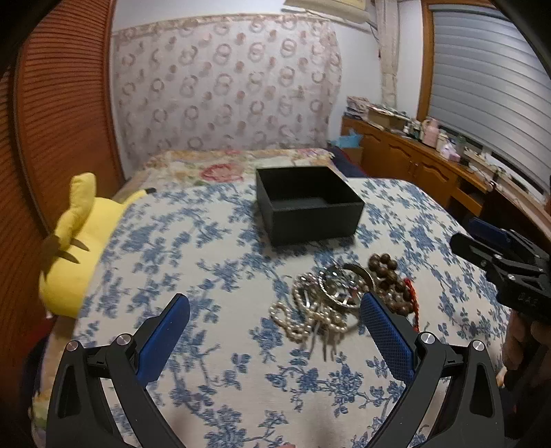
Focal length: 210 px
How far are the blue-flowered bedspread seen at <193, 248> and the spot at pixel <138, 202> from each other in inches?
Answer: 8.0 inches
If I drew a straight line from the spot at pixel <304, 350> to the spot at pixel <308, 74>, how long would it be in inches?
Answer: 90.8 inches
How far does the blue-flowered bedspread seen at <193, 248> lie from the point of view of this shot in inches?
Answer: 10.5 inches
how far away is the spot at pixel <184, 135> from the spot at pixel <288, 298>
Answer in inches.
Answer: 83.3 inches
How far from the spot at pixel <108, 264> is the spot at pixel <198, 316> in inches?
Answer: 6.6 inches
